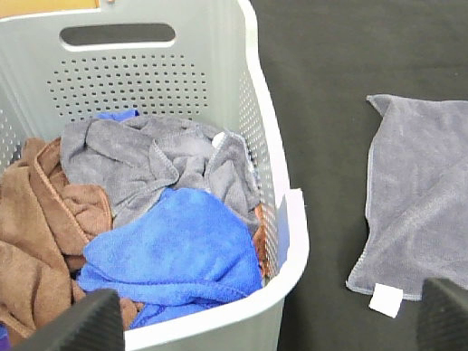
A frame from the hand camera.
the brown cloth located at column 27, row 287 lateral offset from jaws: left: 0.179 meters
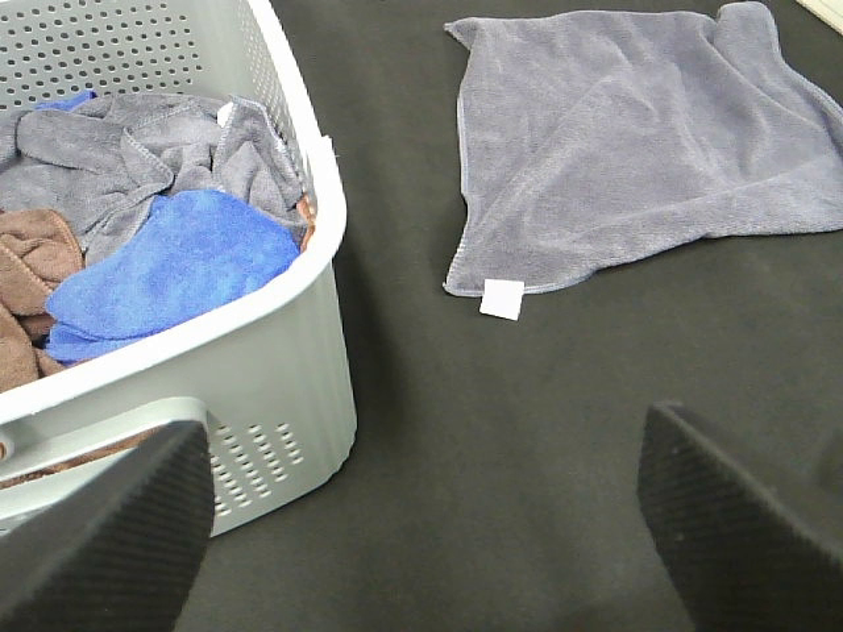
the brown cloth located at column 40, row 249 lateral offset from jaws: left: 0.225 meters
